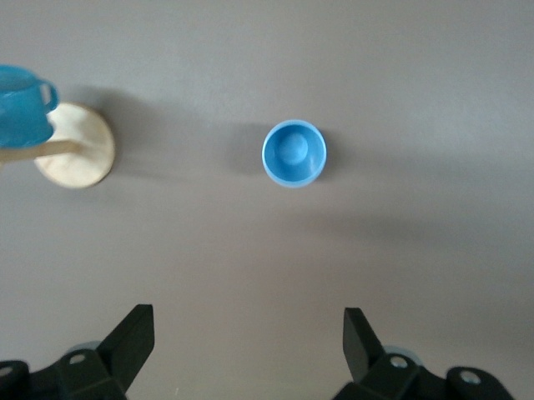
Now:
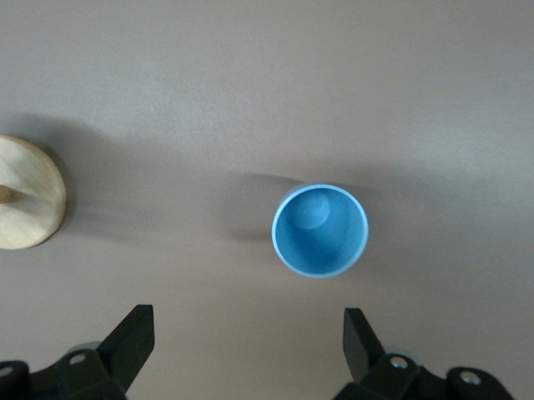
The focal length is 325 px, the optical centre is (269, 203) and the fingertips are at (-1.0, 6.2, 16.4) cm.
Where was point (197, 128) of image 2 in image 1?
[208, 91]
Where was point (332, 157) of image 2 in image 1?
[308, 108]
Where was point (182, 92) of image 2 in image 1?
[196, 65]
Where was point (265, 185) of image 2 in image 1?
[259, 131]
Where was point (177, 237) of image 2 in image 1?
[196, 174]
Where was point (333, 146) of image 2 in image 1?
[308, 100]
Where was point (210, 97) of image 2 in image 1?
[217, 67]
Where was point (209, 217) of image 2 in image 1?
[218, 158]
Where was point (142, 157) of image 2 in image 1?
[169, 115]
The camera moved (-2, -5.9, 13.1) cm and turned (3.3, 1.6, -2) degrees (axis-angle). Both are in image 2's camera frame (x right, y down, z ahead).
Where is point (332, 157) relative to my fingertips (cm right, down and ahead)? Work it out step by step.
In image 1: (308, 108)
Lens distortion: small
With the camera's turn undone = (308, 108) rotated by (-3.3, -1.6, 2) degrees = (301, 129)
Disparity in x = 301 - 332 = -31 px
Pixels from centre = 301 - 269 = 32 px
Depth = (focal length · move right - pixels from centre · move ahead) / disparity = (325 · (-2) - 32 · 13.1) / (-31) = (-650 - 419.2) / (-31) = -1069.2 / (-31) = 34.5 cm
Right of the camera = (x - centre x) · depth / focal length = (332 - 269) · 34.5 / 325 = 6.7 cm
Down from the camera = (y - centre y) · depth / focal length = (157 - 203) · 34.5 / 325 = -4.9 cm
From the fingertips = (right, down, depth) - fingertips = (6.7, -4.9, 34.5) - (-1.0, 6.2, 16.4) = (7.7, -11.1, 18.1) cm
Would closing now pinch that exact spot? no
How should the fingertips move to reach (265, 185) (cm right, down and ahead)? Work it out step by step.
In image 1: (259, 131)
Lens distortion: small
With the camera's turn undone = (259, 131) rotated by (-3.3, -1.6, 2) degrees = (252, 150)
Disparity in y = 150 - 185 = -35 px
Pixels from centre = 150 - 203 = -53 px
Depth = (focal length · move down - pixels from centre · move ahead) / disparity = (325 · (-5.9) - (-53) · 13.1) / (-35) = (-1917.5 - (-694.3)) / (-35) = -1223.2 / (-35) = 34.9 cm
Right of the camera = (x - centre x) · depth / focal length = (265 - 269) · 34.9 / 325 = -0.4 cm
Down from the camera = (y - centre y) · depth / focal length = (185 - 203) · 34.9 / 325 = -1.9 cm
From the fingertips = (right, down, depth) - fingertips = (-0.4, -1.9, 34.9) - (-1.0, 6.2, 16.4) = (0.6, -8.1, 18.5) cm
Would closing now pinch that exact spot? no
